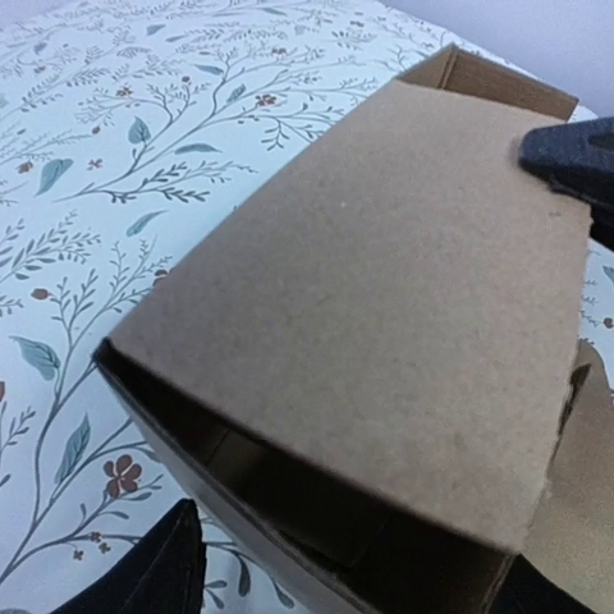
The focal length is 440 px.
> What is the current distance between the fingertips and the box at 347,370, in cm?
Approximately 6.0 centimeters.
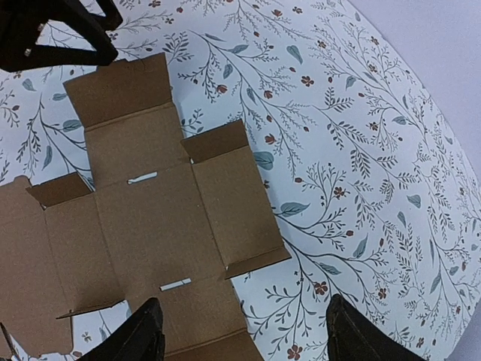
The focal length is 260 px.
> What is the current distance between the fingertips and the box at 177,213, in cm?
Approximately 15.5 centimeters.
